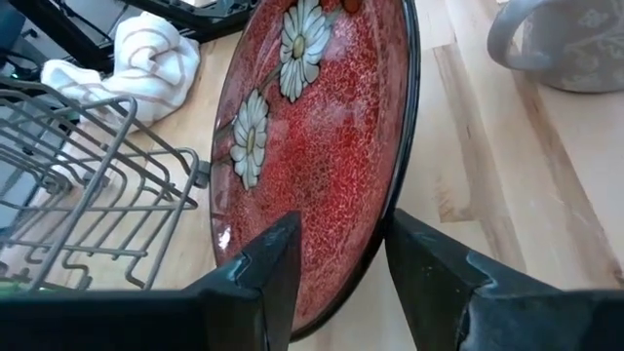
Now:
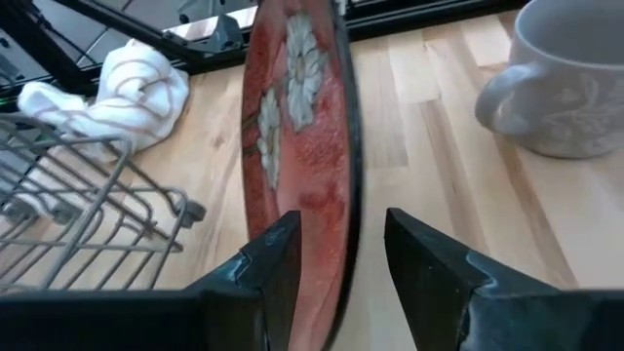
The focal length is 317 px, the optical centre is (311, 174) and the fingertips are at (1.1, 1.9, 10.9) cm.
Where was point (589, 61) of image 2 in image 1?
out of view
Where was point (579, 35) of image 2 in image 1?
out of view
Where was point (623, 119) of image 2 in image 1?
out of view
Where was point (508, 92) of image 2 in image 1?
[522, 20]
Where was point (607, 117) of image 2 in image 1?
out of view
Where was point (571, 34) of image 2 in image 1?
out of view
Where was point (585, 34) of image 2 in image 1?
out of view
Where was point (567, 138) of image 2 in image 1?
[595, 69]
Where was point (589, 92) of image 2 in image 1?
[618, 9]
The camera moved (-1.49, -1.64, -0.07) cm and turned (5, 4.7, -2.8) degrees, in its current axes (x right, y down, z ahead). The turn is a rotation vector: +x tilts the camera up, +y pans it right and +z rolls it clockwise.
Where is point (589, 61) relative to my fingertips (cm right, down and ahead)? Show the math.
In image 1: out of view, so can't triangulate
Depth ≈ 24.2 cm
Right of the camera ≈ 21.5 cm
Down from the camera ≈ -8.7 cm
Offset = (right, down, depth) - fingertips = (21.5, -8.7, 24.2) - (1.1, 1.9, 10.9) = (20.4, -10.6, 13.3) cm
Between the fingers? no
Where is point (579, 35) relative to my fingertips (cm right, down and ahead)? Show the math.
In image 1: out of view, so can't triangulate
Depth ≈ 24.0 cm
Right of the camera ≈ 20.6 cm
Down from the camera ≈ -10.7 cm
Offset = (right, down, depth) - fingertips = (20.6, -10.7, 24.0) - (1.1, 1.9, 10.9) = (19.5, -12.6, 13.1) cm
Between the fingers? no
